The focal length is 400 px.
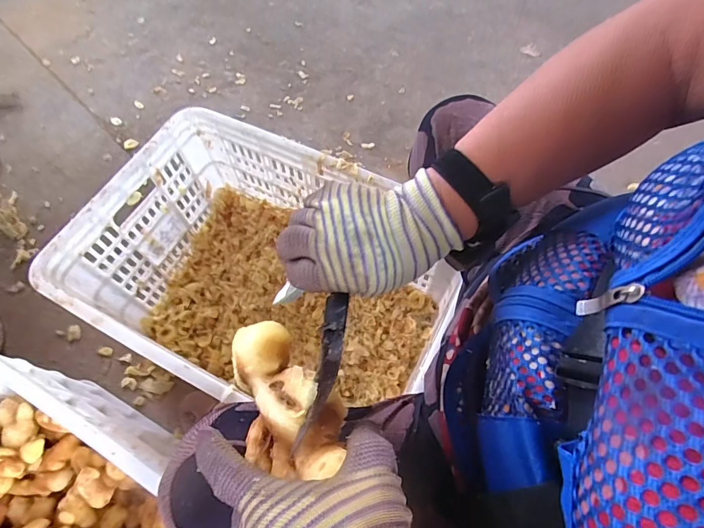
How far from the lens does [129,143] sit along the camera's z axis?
3.183 feet

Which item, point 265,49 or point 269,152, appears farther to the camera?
point 265,49

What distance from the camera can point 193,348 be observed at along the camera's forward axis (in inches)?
28.70

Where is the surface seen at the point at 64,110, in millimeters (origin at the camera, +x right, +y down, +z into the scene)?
(-721, -386, 1012)

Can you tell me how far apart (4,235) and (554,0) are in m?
1.490

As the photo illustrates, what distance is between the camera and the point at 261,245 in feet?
2.454

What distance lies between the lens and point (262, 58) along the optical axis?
3.549 ft

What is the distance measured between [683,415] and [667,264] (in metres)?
0.061

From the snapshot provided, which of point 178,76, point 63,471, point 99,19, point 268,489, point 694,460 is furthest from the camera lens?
point 99,19

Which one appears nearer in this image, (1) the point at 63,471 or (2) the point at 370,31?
(1) the point at 63,471

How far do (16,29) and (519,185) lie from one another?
151.7 centimetres

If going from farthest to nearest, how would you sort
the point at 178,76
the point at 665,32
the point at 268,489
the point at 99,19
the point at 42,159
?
the point at 99,19, the point at 178,76, the point at 42,159, the point at 665,32, the point at 268,489

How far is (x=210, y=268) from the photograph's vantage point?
77.2 cm

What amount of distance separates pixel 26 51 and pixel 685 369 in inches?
60.71

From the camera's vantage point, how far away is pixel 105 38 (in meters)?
1.133

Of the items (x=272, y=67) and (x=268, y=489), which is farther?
(x=272, y=67)

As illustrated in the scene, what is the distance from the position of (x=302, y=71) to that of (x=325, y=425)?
1.025m

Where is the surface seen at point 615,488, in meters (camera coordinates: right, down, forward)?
(0.104, 0.088, 0.159)

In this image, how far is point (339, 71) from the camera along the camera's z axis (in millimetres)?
1078

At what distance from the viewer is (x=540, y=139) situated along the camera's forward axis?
0.895 ft

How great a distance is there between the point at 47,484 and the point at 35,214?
0.610 m

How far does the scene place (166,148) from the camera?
0.634 meters

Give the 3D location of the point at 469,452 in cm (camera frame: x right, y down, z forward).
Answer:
(8.3, 13.3, 28.5)
